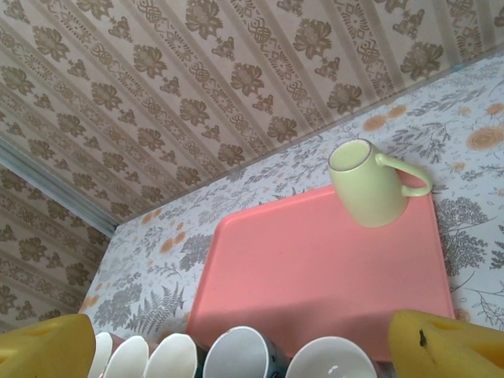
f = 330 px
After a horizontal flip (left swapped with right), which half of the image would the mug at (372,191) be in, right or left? Left.
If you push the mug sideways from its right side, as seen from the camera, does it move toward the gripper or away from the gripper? Toward the gripper.
